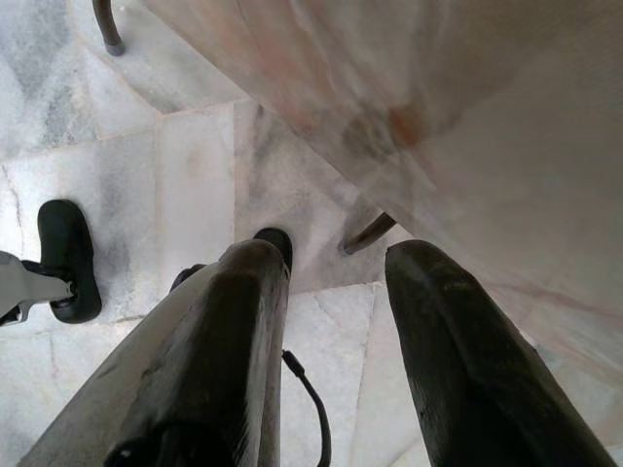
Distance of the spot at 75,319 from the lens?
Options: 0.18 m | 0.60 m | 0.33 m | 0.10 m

0.60 m

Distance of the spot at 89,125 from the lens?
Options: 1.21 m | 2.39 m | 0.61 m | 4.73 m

0.61 m

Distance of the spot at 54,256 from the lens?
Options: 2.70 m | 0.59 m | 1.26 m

0.59 m

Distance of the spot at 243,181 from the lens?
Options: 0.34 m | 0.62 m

0.62 m

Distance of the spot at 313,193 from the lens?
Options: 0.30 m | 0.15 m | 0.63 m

0.63 m

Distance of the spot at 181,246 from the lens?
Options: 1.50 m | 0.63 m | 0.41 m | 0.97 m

0.63 m

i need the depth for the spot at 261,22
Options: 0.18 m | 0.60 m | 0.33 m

0.18 m

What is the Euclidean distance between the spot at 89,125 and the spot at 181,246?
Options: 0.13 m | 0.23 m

0.23 m

